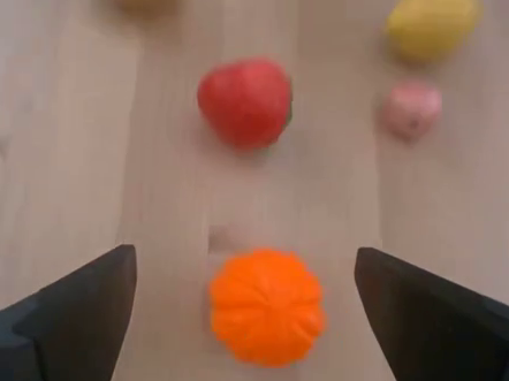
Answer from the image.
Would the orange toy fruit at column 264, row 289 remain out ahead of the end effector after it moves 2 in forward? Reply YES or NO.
NO
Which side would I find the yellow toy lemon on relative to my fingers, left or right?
right
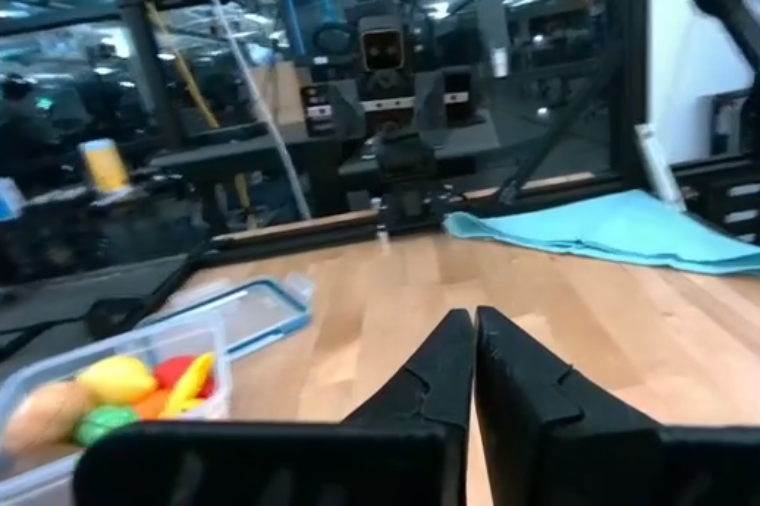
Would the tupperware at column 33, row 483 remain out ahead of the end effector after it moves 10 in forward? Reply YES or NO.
NO
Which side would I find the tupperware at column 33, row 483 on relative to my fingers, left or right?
left
